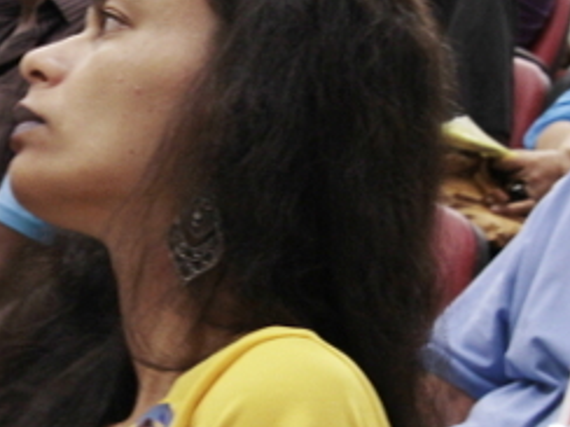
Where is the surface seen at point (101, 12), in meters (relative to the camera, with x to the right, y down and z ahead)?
(-0.14, -0.16, 1.21)

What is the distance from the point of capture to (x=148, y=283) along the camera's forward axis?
3.91ft

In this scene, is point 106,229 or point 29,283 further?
point 29,283

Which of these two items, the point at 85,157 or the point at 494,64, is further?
the point at 494,64

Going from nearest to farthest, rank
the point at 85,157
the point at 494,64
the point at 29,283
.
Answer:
1. the point at 85,157
2. the point at 29,283
3. the point at 494,64

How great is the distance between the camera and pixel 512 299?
2.07 metres

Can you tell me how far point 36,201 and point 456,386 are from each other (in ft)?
3.33

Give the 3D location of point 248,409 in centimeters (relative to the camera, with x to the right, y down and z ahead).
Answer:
(-2, 13, 102)

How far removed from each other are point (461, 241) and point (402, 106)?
3.55 feet

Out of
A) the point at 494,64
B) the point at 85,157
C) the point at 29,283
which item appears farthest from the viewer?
the point at 494,64

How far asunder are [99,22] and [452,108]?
0.28m

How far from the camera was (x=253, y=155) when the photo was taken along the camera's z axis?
3.64 feet

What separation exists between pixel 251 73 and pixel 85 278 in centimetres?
31

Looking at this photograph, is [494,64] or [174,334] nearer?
[174,334]

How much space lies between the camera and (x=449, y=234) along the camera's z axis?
2170 millimetres

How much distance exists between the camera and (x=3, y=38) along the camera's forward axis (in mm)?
2825

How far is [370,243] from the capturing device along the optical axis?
113cm

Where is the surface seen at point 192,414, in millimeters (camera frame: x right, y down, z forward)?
(-63, 136, 1070)

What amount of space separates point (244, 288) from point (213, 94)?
14 centimetres

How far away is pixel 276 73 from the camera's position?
1127mm

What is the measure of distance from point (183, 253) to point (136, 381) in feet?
0.55

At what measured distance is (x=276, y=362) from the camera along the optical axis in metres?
1.04

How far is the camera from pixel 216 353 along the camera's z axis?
1.13 m
